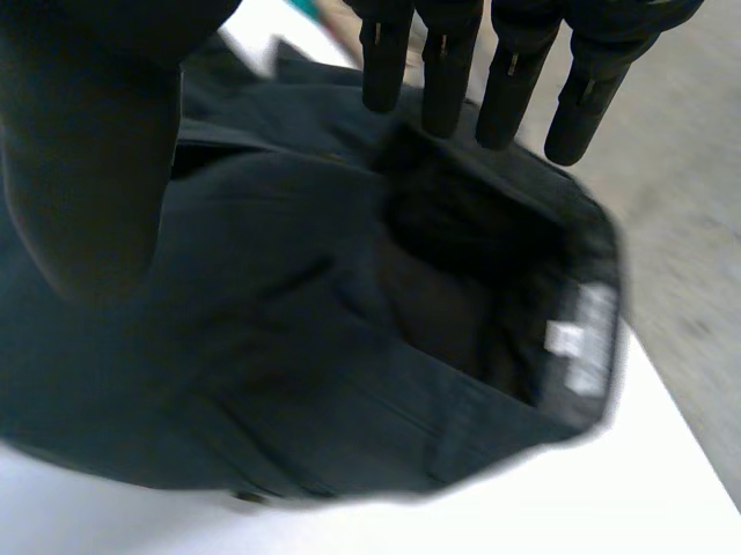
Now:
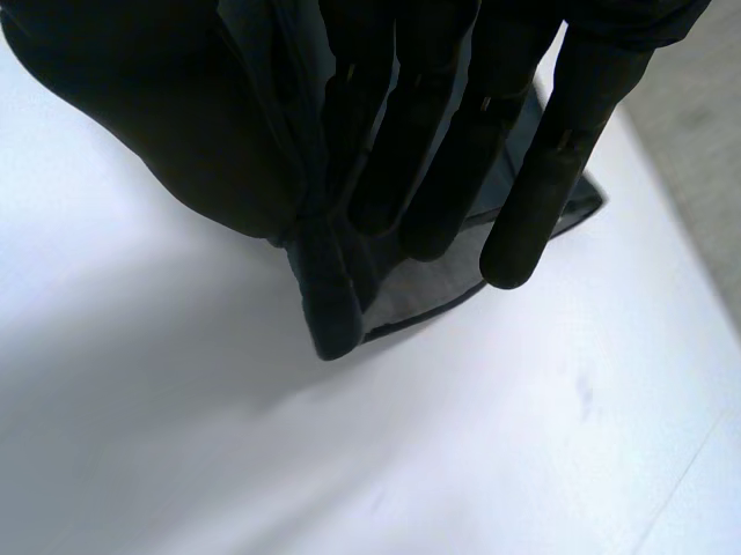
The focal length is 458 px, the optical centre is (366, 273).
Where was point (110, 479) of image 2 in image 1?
out of view
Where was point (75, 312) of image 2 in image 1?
out of view
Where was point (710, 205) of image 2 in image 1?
[722, 417]
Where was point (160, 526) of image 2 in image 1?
out of view
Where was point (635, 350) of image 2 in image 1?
out of view
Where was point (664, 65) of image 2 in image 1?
[659, 274]
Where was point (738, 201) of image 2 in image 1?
out of view
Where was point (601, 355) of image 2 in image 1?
out of view
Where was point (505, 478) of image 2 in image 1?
out of view
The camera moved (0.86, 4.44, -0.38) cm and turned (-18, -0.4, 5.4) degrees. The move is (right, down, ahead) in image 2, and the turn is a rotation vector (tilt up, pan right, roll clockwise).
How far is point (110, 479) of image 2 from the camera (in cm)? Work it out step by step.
In image 1: out of view, so can't triangulate
Estimated depth ≈ 17.1 cm
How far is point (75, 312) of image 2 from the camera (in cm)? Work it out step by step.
In image 1: out of view, so can't triangulate
Estimated depth ≈ 18.3 cm
